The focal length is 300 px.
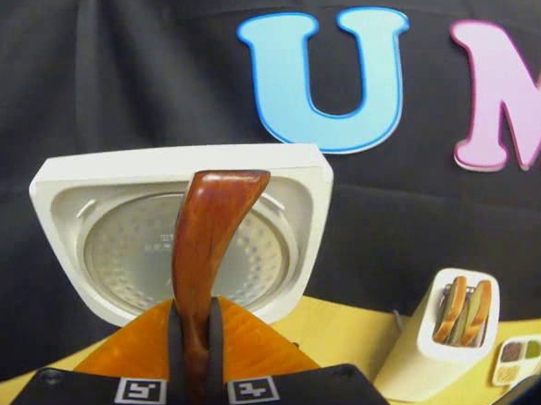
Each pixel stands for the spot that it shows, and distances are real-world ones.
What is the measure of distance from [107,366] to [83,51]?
2.666 feet

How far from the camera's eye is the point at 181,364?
82mm

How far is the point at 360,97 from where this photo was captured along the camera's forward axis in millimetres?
506

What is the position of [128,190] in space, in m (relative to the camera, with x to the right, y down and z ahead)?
(-0.096, -0.008, 0.185)

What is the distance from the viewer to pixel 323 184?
195 millimetres

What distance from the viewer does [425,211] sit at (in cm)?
54.0

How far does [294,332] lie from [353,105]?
0.49 m

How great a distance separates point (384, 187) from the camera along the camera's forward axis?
0.56 metres

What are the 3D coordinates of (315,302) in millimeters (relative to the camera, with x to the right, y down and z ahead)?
(108, 246, 612)

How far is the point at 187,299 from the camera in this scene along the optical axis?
0.11m

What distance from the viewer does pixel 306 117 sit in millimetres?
531

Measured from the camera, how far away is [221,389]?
70 millimetres

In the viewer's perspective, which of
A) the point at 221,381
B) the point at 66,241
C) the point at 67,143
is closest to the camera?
the point at 221,381

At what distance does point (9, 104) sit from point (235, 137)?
1.856ft

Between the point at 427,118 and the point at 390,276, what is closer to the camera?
the point at 427,118

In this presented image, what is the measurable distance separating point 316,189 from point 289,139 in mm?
377

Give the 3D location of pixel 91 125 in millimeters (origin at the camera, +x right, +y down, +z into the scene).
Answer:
(-452, -221, 633)

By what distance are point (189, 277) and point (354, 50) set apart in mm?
536

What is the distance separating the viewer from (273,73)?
0.50m

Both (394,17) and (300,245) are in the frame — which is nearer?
(300,245)

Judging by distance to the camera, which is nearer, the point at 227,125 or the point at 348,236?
the point at 227,125

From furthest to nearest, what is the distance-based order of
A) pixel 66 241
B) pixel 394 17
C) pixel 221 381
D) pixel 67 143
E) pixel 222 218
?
1. pixel 67 143
2. pixel 394 17
3. pixel 66 241
4. pixel 222 218
5. pixel 221 381

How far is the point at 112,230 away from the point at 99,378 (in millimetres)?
160
